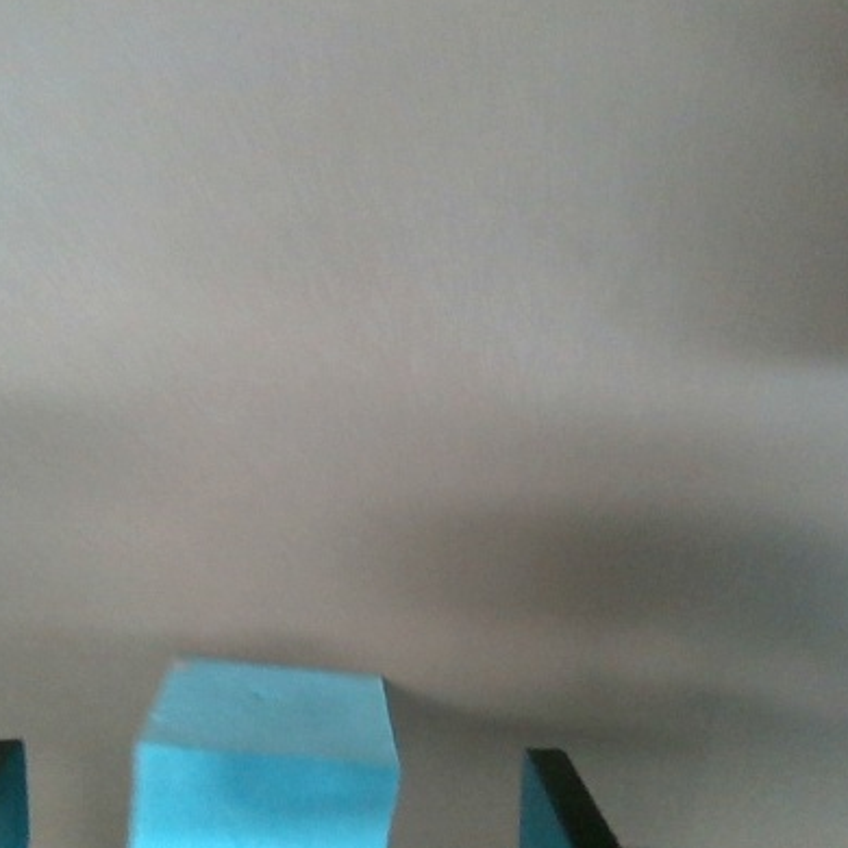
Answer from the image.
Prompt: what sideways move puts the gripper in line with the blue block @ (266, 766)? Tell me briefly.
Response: About 0.4 centimeters to the left, I think.

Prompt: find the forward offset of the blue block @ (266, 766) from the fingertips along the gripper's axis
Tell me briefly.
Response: About 2.7 centimeters.

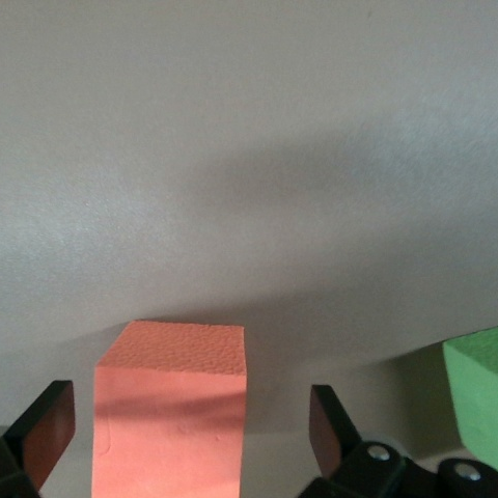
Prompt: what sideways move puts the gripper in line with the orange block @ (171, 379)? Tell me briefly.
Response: About 0.7 centimeters to the left, I think.

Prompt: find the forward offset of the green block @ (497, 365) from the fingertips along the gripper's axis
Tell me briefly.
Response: About 1.6 centimeters.

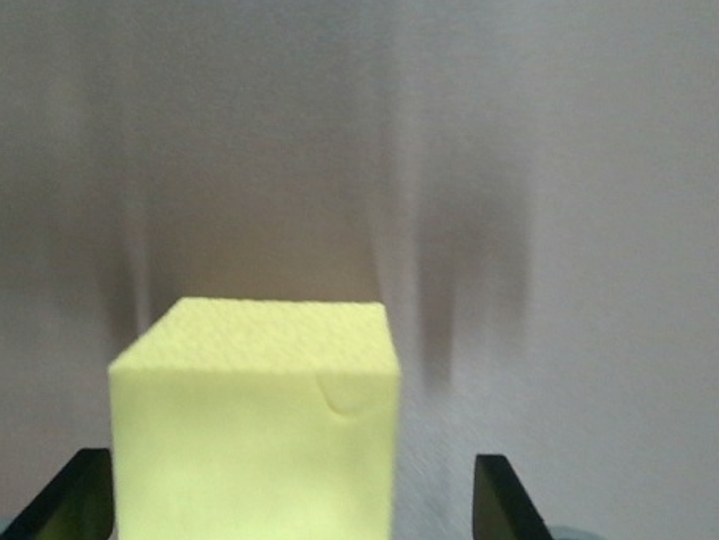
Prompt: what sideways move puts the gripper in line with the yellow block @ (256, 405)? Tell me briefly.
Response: About 0.4 centimeters to the left, I think.

